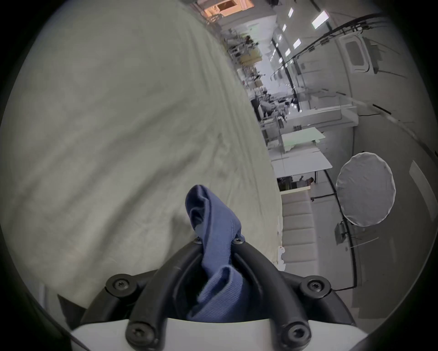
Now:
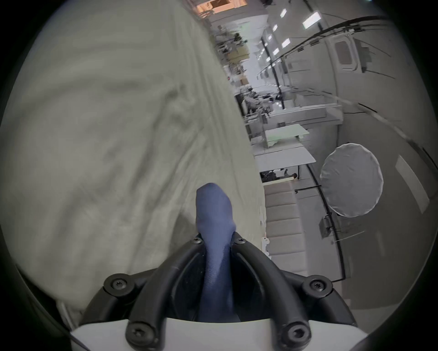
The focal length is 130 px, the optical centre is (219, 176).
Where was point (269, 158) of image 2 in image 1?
[286, 163]
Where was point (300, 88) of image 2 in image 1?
[314, 89]
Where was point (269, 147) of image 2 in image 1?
[286, 151]
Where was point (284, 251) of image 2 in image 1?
[297, 260]
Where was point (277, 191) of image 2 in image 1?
[294, 200]
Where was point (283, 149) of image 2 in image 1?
[299, 154]
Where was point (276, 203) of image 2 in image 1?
[293, 212]
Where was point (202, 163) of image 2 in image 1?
[238, 205]
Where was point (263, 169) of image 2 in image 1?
[280, 175]
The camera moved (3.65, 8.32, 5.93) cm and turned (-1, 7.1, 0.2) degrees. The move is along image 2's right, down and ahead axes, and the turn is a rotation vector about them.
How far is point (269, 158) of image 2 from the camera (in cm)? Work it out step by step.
In image 1: (286, 163)
Lens distortion: too large to triangulate
Depth by eye ~ 338.4 cm
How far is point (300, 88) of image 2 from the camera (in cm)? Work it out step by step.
In image 1: (314, 89)
Lens distortion: too large to triangulate
Depth by eye ~ 574.4 cm
